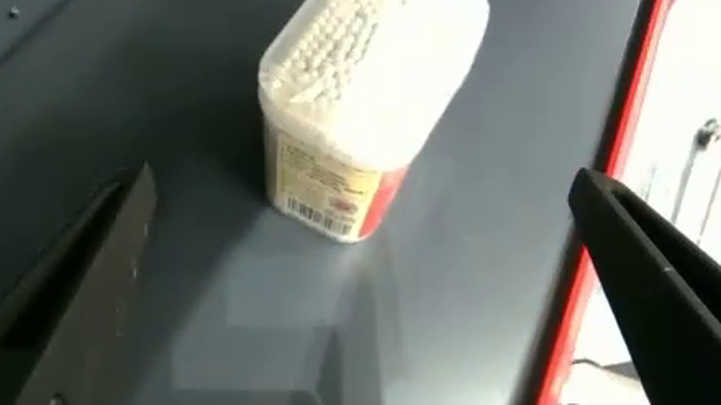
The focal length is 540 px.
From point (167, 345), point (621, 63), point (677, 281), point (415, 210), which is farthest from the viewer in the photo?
point (621, 63)

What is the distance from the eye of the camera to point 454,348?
230 mm

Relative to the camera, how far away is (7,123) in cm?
25.4

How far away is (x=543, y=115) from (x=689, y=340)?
0.690ft

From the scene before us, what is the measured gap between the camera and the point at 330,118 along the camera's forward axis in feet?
0.55

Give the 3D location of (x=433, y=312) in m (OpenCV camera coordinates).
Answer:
(0.030, 0.047, 0.232)

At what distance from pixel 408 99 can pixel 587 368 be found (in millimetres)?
149

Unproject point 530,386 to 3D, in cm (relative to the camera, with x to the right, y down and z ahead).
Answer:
(7.1, 7.8, 23.4)

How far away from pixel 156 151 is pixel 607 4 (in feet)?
0.88

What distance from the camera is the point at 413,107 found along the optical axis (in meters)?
0.17

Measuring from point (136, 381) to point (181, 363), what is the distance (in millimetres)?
18

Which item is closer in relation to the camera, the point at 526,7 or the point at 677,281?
the point at 677,281

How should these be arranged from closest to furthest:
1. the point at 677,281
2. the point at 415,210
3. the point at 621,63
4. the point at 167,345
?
the point at 677,281
the point at 167,345
the point at 415,210
the point at 621,63

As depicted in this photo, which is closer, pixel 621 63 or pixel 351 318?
pixel 351 318

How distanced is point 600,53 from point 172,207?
242mm

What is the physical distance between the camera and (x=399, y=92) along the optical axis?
173 millimetres

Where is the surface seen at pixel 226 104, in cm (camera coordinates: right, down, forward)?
(-6.9, -5.0, 27.2)

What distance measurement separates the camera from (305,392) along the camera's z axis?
21.1 cm

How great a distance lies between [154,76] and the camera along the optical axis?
0.28 metres

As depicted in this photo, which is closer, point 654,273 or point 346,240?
point 654,273

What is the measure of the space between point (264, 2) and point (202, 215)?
14.0 centimetres

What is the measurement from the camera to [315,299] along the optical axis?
22.6 centimetres

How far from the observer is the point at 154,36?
0.29m
